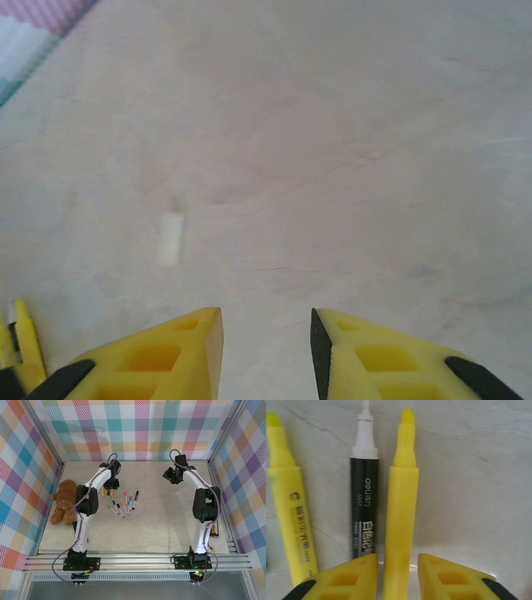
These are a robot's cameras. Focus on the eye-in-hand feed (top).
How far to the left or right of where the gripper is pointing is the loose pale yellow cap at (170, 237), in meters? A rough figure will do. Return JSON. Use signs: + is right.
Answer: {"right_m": -0.07}
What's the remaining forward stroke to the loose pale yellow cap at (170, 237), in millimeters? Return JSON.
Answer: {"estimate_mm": 134}
